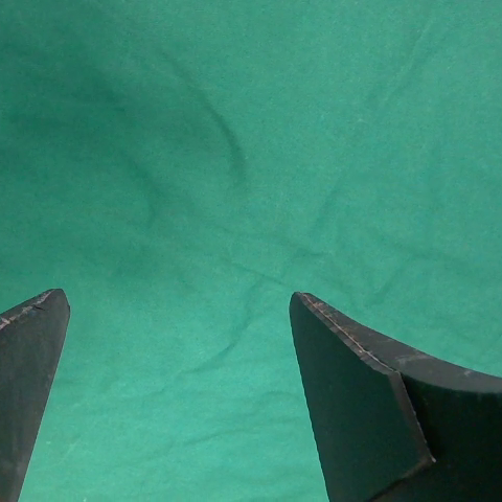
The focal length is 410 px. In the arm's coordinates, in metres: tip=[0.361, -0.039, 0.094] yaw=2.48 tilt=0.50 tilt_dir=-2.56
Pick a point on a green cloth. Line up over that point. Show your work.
Green cloth: at (180, 162)
Where the gripper would land: (158, 227)
Gap right in the picture ≈ 0.012 m
Gap up in the picture ≈ 0.035 m
Picture right, in the arm's axes = (cos(yaw), sin(yaw)) = (cos(2.48), sin(2.48)) = (-0.789, 0.614)
Picture up, in the arm's axes = (-sin(yaw), cos(yaw)) = (-0.614, -0.789)
Move = gap right × picture right + gap up × picture up = 0.012 × (-0.789, 0.614) + 0.035 × (-0.614, -0.789) = (-0.031, -0.020) m
Target = tip + move = (0.361, -0.039) + (-0.031, -0.020) = (0.330, -0.059) m
Length of the move = √((-0.031)² + (-0.020)²) = 0.037 m
Lined up already (within 0.02 m)? 0.037 ≥ 0.02, so no
